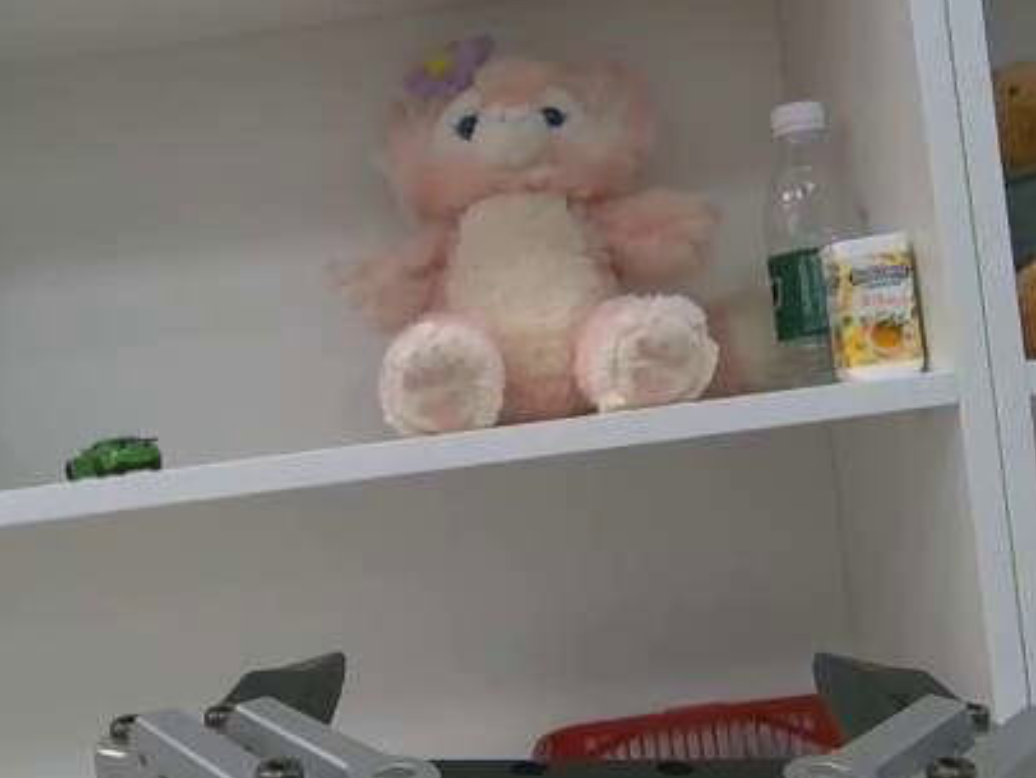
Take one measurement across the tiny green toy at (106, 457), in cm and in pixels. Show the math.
True size ~ 6.0 cm
Edges: (68, 462), (160, 450)
Size in the image = sqrt((160 - 68)**2 + (462 - 450)**2) = 93 px
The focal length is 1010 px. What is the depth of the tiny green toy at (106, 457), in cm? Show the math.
Depth = focal length * true size / size in the image = 1010 * 6.0 / 93 = 65.2 cm
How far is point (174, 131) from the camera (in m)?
0.762
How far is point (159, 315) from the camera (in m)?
0.765
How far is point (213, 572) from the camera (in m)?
0.769
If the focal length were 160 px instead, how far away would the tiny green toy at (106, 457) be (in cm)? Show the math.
Depth = focal length * true size / size in the image = 160 * 6.0 / 93 = 10.3 cm
